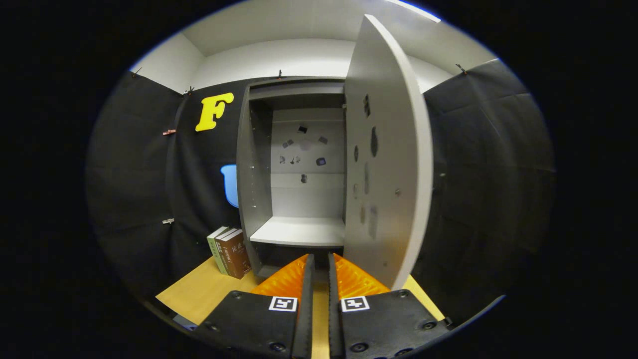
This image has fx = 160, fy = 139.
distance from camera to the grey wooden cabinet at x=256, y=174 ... 59.6 cm
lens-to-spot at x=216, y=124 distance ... 82.2 cm
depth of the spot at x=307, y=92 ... 44.9 cm
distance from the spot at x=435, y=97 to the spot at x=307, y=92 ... 105.9 cm
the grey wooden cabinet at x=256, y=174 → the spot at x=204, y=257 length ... 93.2 cm
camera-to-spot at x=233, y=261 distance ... 57.3 cm
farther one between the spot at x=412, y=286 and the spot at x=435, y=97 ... the spot at x=435, y=97
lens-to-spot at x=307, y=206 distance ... 77.5 cm
